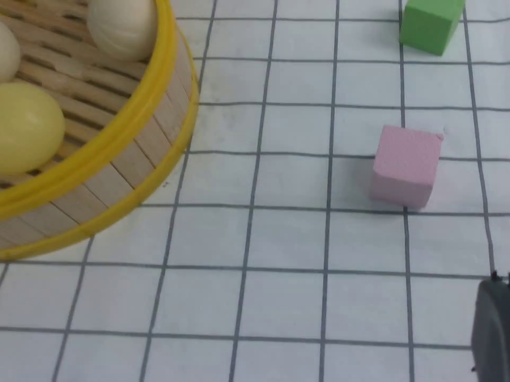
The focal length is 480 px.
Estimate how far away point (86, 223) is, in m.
0.288
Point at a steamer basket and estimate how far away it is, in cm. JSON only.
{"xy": [125, 145], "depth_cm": 26.6}
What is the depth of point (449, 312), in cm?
27.1
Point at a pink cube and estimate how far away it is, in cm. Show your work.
Location: (408, 152)
Opposite edges: (397, 203), (412, 130)
Size in pixels = sqrt((412 - 397)**2 + (203 - 130)**2) = 75 px
Actual size ~ 4.5 cm
Distance = focal length * actual size / size in pixels = 480 * 4.5 / 75 = 28.8 cm
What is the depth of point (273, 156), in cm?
31.9
